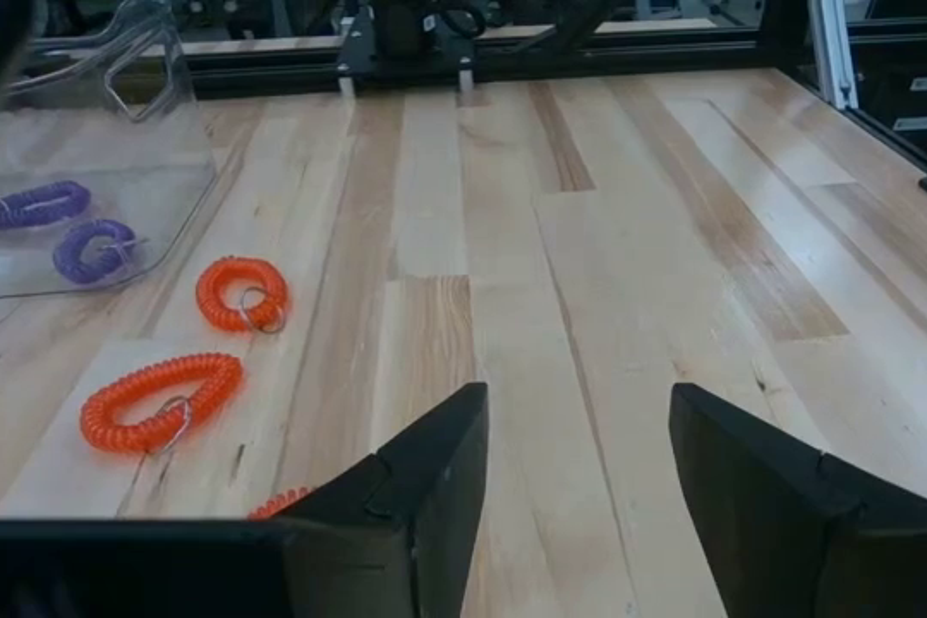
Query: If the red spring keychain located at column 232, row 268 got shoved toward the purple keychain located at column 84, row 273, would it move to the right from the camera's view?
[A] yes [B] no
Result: [B]
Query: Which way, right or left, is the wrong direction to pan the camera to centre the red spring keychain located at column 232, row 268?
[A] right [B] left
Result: [A]
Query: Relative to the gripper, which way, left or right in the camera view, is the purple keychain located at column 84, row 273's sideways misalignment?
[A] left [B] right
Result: [A]
